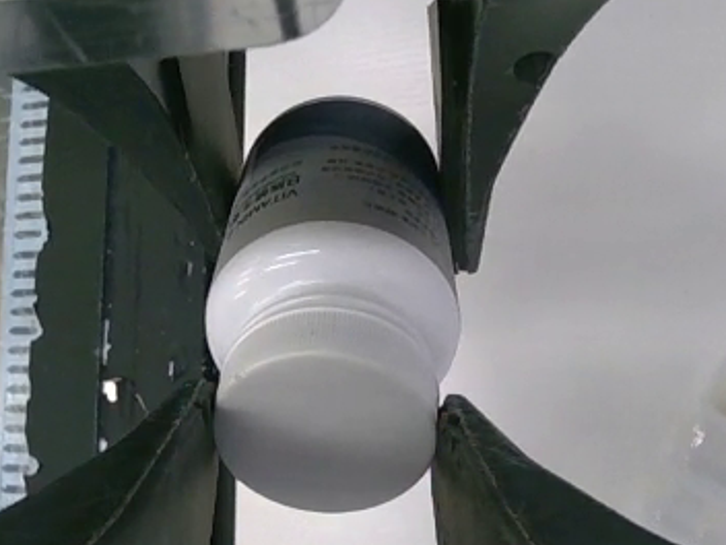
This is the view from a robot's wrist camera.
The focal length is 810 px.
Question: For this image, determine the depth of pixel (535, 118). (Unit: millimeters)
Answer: 401 millimeters

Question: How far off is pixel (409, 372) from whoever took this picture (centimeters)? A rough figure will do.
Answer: 13 centimeters

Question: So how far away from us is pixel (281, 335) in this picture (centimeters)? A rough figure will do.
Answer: 13 centimeters

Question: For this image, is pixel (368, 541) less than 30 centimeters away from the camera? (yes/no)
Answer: No

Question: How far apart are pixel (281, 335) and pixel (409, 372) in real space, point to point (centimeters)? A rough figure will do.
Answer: 2 centimeters

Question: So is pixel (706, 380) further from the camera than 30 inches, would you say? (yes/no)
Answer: No

